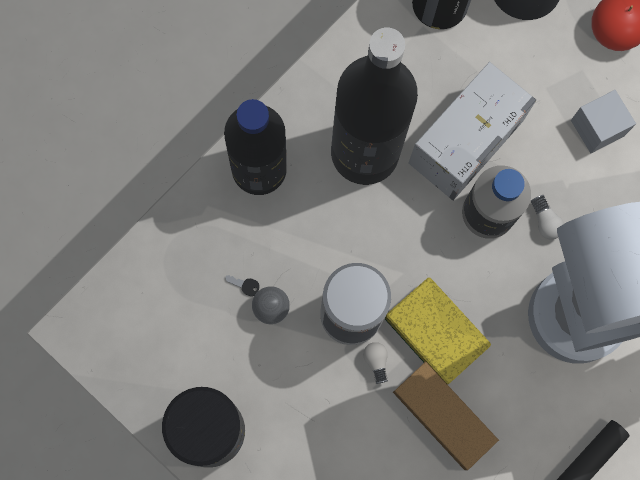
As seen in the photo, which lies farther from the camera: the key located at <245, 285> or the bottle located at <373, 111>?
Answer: key
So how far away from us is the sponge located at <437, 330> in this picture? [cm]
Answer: 113
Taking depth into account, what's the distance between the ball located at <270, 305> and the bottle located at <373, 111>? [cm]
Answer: 25
